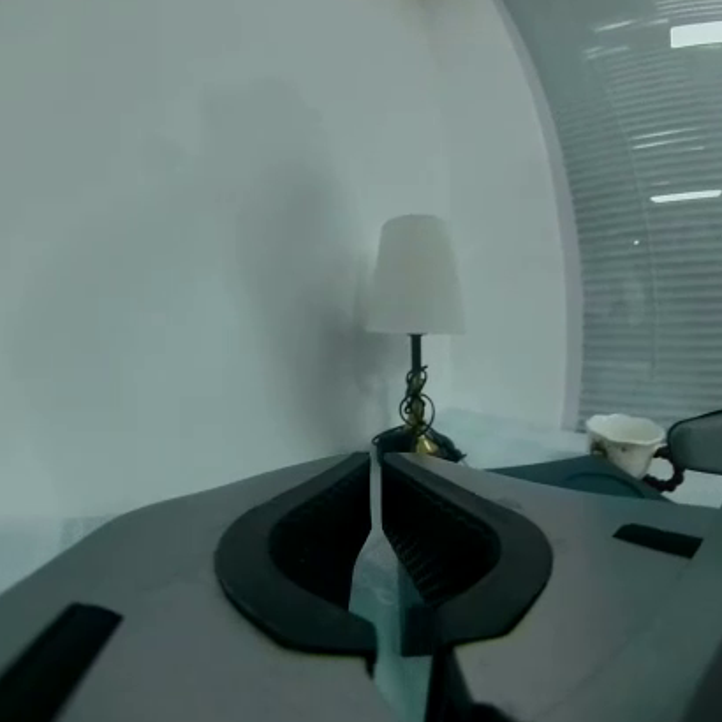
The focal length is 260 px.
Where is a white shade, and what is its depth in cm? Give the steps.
Location: (416, 293)
Endpoints: (375, 274), (456, 274)
Span in the image = 456 - 375 = 81 px
Real span ≈ 11.8 cm
Depth = focal length * real span / span in the image = 260 * 11.8 / 81 = 37.9 cm
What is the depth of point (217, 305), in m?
0.30
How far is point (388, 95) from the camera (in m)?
0.51
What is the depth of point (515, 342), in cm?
54.9
